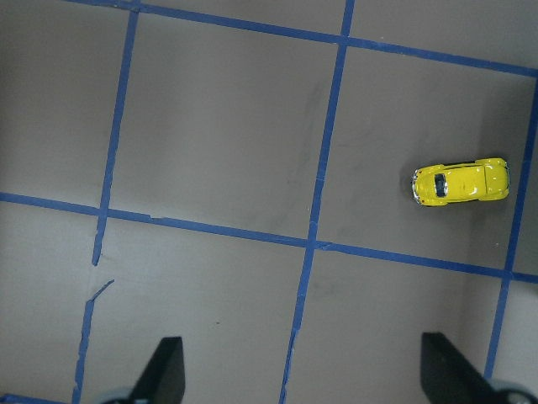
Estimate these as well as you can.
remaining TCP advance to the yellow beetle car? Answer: 10.7 inches
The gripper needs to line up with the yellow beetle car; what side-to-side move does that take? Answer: right: 8.7 inches
